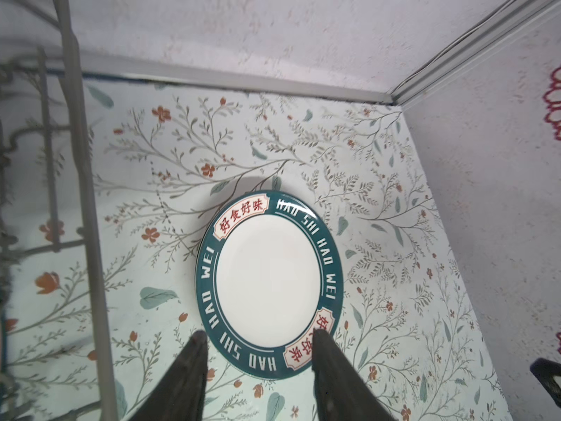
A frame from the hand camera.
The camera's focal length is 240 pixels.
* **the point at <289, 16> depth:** 11.9 inches
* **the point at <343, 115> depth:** 16.7 inches
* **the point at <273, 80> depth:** 14.7 inches
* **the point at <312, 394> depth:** 10.7 inches
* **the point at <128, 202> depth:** 8.5 inches
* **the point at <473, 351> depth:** 17.9 inches
